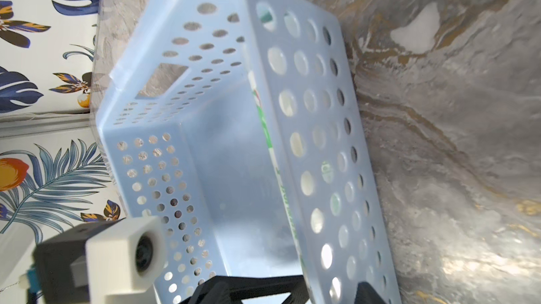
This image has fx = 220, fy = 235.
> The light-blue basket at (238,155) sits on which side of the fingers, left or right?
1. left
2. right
1. left
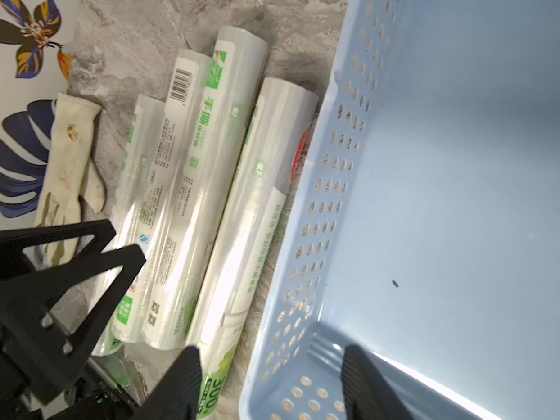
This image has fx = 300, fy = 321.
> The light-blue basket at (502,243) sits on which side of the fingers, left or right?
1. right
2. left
1. right
